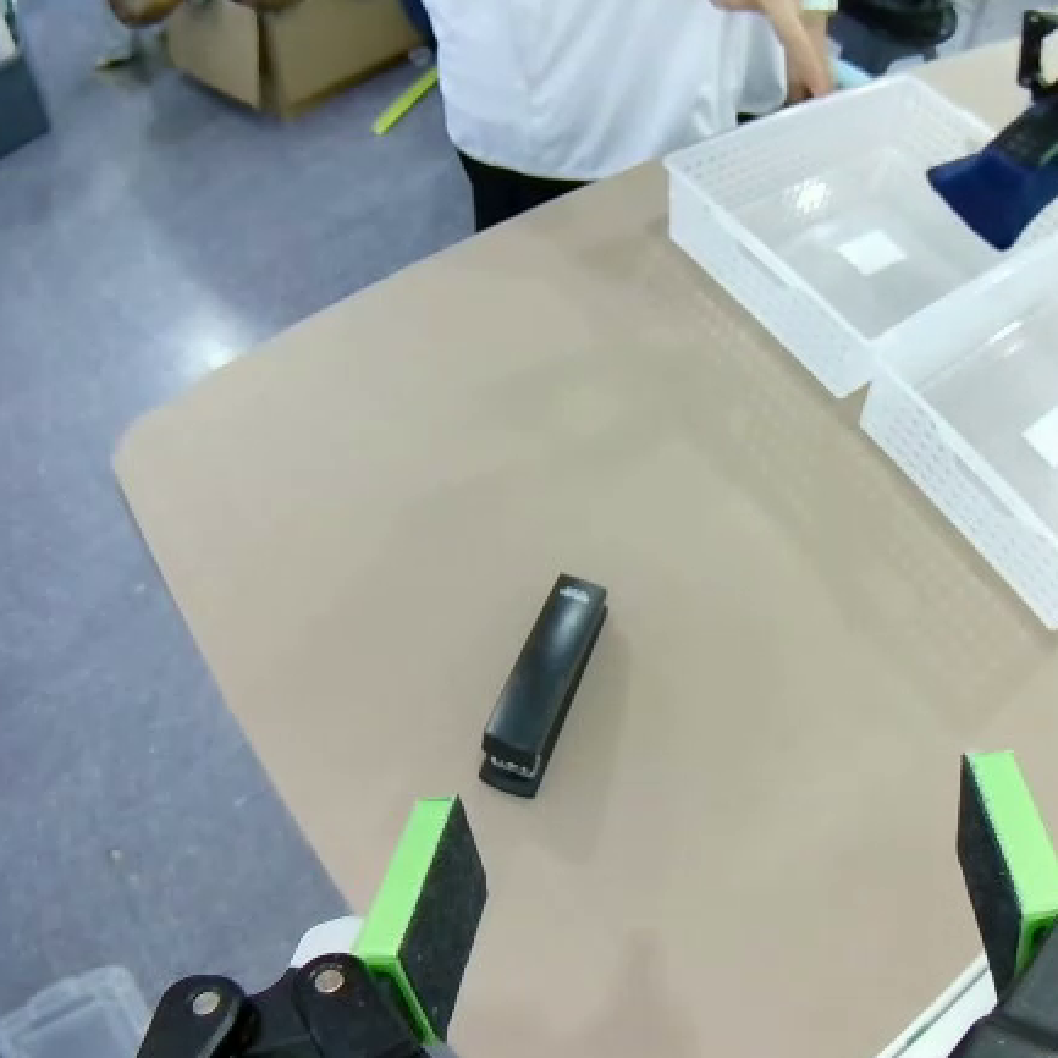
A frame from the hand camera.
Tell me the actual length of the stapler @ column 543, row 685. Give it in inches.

approx. 4.7 inches

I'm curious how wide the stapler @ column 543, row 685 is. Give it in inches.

approx. 1.3 inches

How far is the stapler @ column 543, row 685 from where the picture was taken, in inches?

approx. 17.5 inches

